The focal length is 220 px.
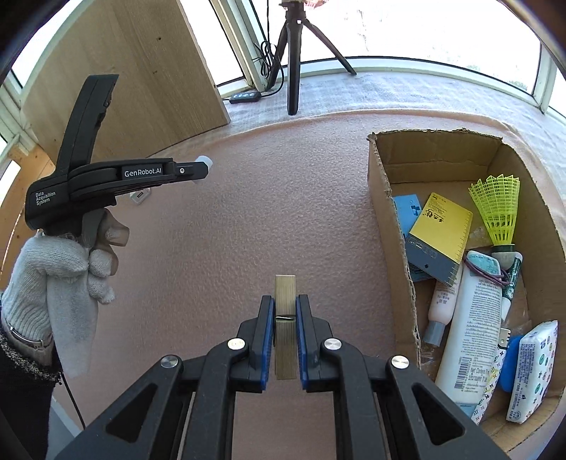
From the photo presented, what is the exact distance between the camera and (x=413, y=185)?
0.18m

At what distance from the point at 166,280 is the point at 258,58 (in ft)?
1.30

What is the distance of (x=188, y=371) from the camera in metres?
0.06

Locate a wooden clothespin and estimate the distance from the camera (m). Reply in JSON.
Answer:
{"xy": [285, 288], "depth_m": 0.118}

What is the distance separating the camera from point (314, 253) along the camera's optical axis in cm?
19.0

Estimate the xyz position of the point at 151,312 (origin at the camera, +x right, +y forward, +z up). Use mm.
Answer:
(-152, 209, -76)

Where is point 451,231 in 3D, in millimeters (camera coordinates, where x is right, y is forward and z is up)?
(140, 144, 11)

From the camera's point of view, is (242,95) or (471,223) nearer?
(471,223)

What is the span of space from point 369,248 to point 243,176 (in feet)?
0.55

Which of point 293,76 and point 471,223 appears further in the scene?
point 293,76

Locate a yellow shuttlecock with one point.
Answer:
(497, 209)

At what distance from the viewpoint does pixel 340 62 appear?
0.29 m

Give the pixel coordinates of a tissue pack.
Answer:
(534,368)

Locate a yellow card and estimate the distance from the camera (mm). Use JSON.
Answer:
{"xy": [442, 226], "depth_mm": 148}

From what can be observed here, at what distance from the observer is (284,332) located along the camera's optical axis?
0.350 feet

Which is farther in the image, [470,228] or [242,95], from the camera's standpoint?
[242,95]

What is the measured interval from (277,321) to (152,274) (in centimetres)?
19.9

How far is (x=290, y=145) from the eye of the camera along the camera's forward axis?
0.26 meters

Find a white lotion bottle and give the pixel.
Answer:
[471,318]

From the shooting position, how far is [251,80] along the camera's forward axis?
1.163ft

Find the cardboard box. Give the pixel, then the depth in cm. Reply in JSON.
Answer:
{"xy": [386, 198], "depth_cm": 12.7}

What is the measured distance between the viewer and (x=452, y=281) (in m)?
0.12

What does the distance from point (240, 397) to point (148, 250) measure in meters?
0.21
